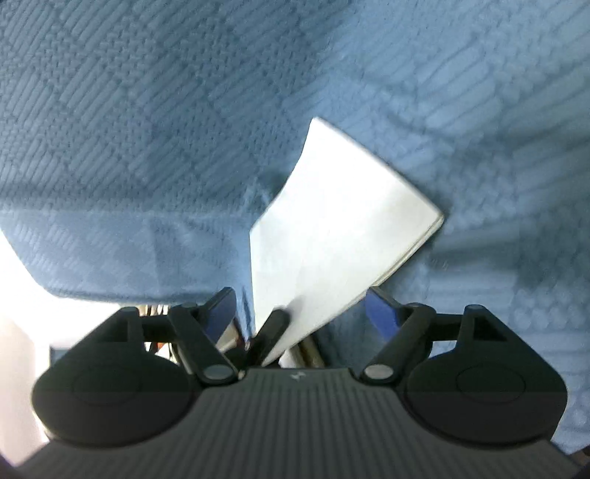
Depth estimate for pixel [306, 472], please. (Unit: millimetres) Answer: Roughly 32 millimetres from the viewpoint.
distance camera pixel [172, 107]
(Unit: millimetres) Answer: I'd say 256 millimetres.
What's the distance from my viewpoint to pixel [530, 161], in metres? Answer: Depth: 0.108 metres.
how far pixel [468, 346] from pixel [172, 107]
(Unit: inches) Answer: 12.4 inches or so.
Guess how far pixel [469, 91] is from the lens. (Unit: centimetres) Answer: That's 13.6 centimetres.
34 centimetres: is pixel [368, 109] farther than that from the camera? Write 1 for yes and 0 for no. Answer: 0
